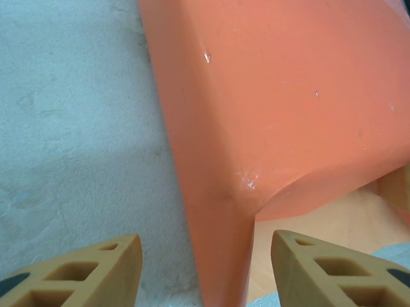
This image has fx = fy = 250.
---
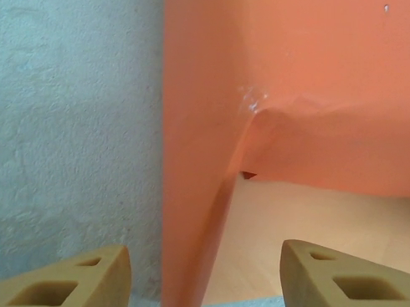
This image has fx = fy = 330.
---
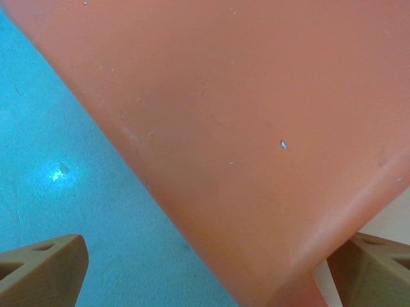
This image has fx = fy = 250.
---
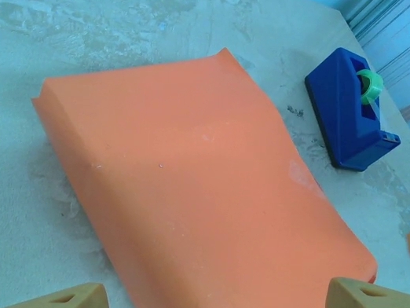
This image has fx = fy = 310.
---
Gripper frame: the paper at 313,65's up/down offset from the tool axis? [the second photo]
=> 0.052m up.
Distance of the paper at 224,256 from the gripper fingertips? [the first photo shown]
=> 0.018m.
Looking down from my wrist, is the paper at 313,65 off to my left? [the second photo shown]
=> No.
